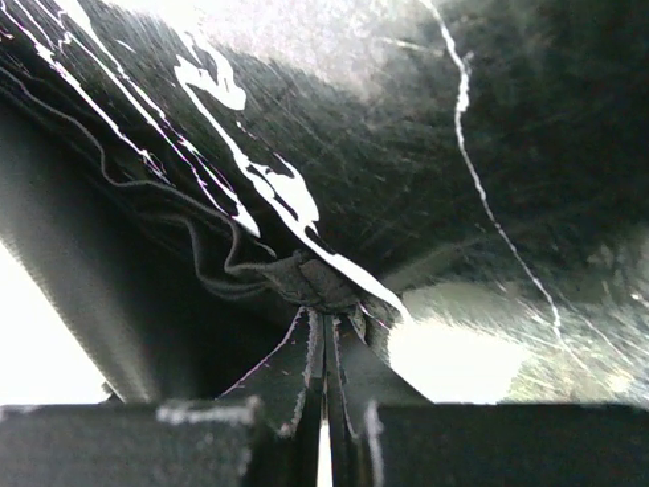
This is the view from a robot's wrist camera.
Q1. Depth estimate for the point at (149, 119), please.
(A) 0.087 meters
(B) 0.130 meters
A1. (B)

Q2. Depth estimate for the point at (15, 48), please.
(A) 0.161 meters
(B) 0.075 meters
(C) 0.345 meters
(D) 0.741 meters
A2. (A)

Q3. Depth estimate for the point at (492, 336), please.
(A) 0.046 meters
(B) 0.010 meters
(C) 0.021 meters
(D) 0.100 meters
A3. (D)

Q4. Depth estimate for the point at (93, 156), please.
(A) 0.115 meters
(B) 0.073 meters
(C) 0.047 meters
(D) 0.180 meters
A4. (D)

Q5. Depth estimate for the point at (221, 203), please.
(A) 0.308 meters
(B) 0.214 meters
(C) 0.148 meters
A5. (C)

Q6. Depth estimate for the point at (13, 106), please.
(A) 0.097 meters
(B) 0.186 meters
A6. (B)

